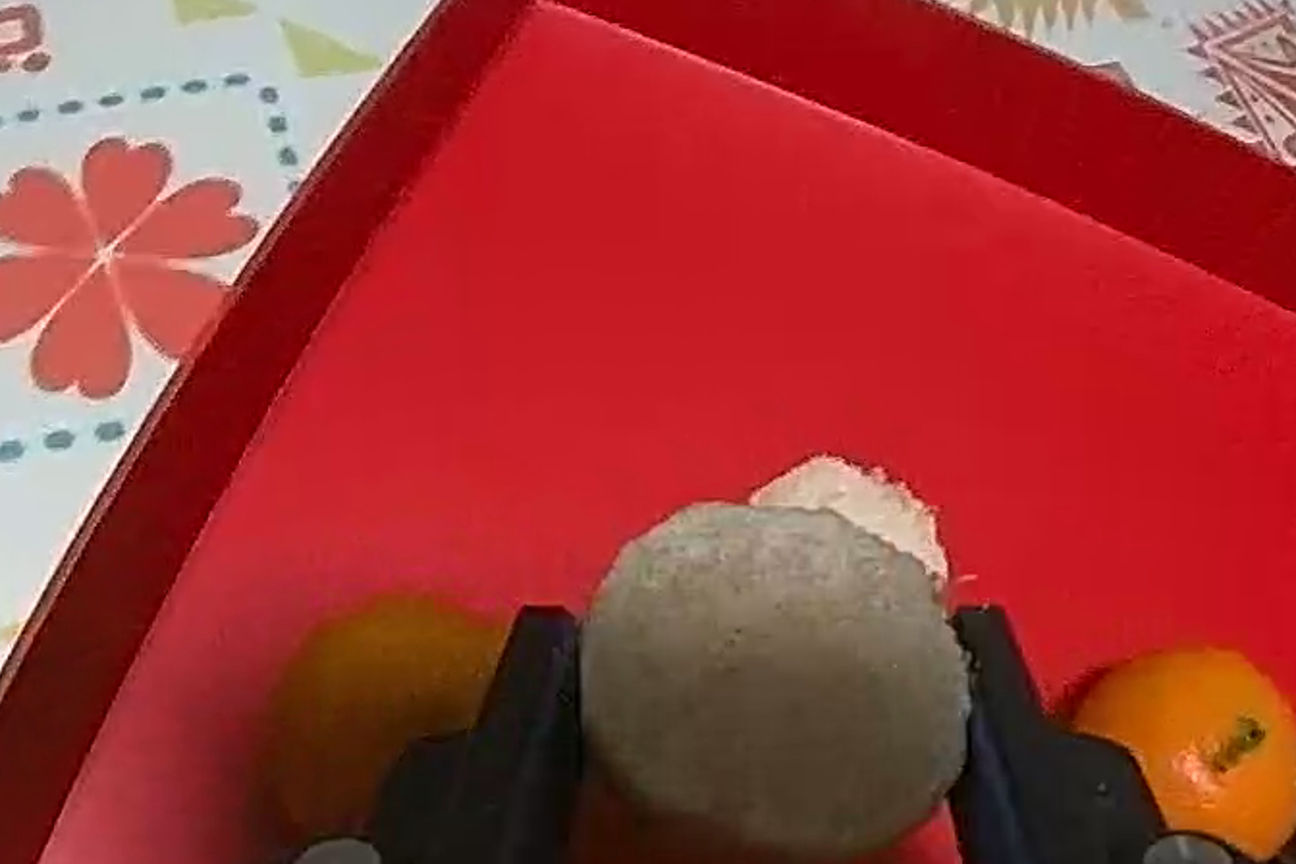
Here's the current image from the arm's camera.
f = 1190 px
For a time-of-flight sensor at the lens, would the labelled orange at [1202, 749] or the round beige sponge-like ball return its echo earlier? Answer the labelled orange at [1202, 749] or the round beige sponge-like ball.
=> the round beige sponge-like ball
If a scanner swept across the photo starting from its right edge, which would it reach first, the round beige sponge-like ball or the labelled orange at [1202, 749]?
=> the labelled orange
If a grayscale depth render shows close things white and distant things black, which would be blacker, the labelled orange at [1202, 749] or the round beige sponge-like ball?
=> the labelled orange
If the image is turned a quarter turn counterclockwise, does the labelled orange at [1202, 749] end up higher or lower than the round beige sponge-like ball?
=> higher
